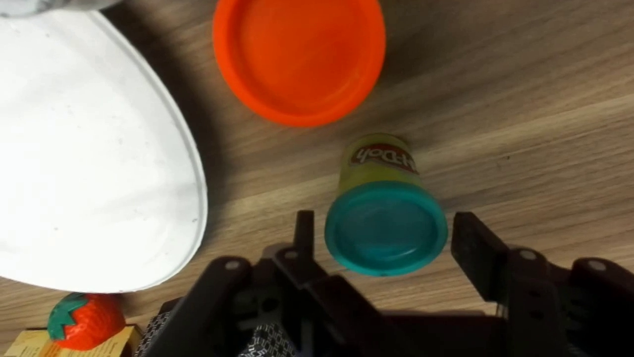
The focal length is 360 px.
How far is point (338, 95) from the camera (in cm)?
11.6
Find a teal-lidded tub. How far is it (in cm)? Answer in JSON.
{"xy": [386, 233], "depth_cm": 14.5}
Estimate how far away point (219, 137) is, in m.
0.19
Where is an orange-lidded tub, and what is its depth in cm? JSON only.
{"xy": [299, 60], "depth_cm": 11.2}
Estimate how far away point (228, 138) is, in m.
0.19
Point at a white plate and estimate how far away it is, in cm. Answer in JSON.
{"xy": [88, 163], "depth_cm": 20.6}
